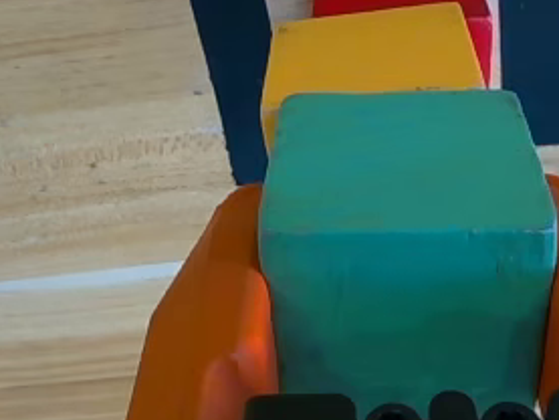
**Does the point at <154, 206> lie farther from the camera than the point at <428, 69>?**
Yes.

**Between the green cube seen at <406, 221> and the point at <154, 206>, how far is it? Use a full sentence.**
The segment joining the point at <154, 206> and the green cube seen at <406, 221> has a length of 15.7 cm.

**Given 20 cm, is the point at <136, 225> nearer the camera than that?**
No.

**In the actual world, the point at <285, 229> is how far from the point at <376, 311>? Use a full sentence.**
distance from the point at <285, 229> to the point at <376, 311> is roughly 1.9 cm

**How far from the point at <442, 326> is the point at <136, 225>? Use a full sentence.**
The 3D distance between the point at <136, 225> and the point at <442, 326> comes to 16.1 cm.

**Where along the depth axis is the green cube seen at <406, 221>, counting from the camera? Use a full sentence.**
The depth of the green cube seen at <406, 221> is 10.9 cm.

